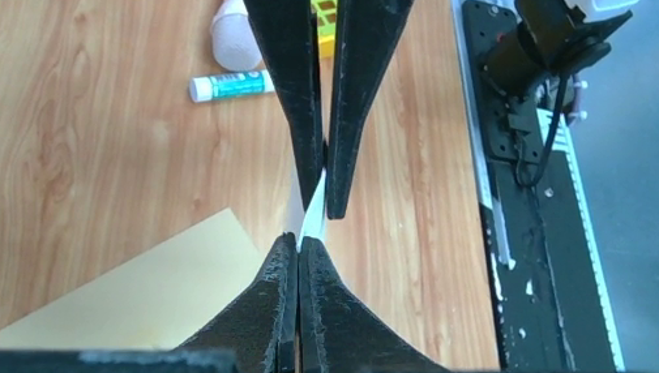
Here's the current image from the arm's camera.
**What distance separates pixel 488,78 from the camera?**
Around 59.3 centimeters.

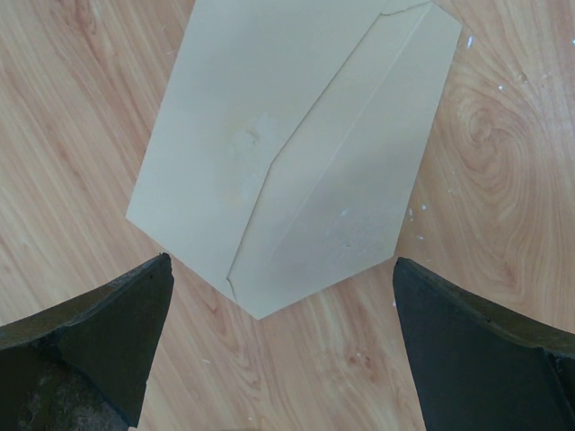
**What distance separates pixel 73,277 from the camera?**
Around 35.3 centimeters.

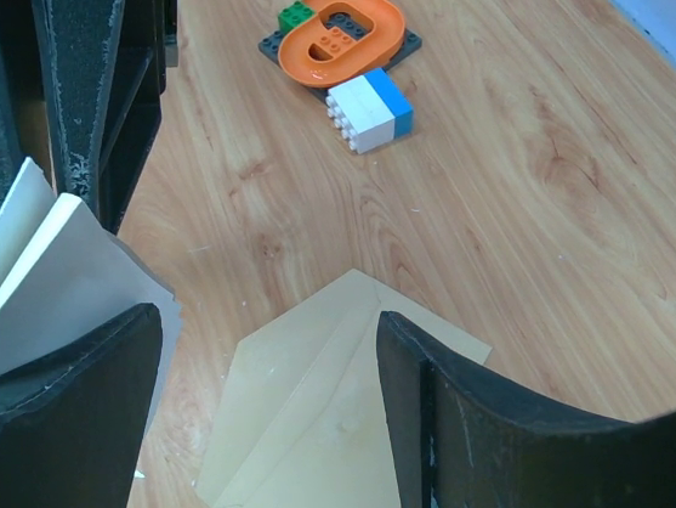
**What distance separates pixel 265,246 from the camera?**
Around 47.1 centimeters.

